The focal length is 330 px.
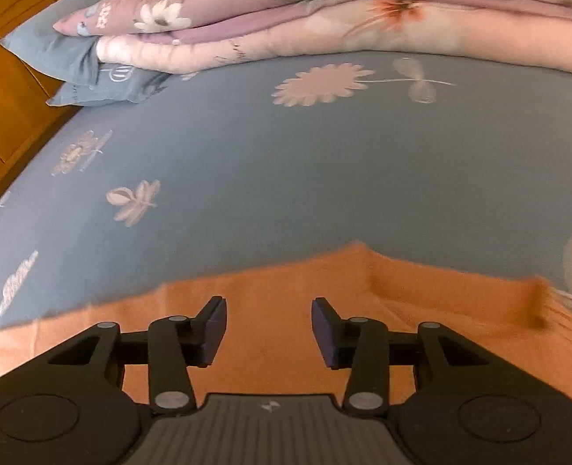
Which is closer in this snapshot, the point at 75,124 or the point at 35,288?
the point at 35,288

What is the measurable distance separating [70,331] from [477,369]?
372 millimetres

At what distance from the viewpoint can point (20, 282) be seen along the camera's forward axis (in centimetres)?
41.4

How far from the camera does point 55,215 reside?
49.3 cm

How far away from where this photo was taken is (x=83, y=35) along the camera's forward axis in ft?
2.15

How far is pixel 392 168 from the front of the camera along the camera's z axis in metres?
0.29

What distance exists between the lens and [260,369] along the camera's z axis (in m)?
0.20

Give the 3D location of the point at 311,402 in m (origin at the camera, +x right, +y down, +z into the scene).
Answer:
(0.005, 0.033, 0.058)

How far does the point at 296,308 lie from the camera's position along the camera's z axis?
0.734ft

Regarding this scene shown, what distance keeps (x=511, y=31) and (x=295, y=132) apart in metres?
0.34

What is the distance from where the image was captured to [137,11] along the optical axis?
0.56 meters

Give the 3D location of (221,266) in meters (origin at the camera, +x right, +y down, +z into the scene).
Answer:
(-0.057, 0.031, 0.290)

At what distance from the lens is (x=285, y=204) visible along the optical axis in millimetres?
311

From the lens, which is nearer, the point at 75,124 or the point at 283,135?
the point at 283,135

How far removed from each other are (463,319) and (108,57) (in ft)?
2.97

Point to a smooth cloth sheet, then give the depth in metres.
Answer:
(325,173), 0.321 metres

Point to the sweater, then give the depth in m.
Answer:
(282,305), 0.229 m

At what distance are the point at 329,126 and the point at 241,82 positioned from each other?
9.80 inches

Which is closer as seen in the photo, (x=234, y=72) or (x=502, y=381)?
(x=502, y=381)
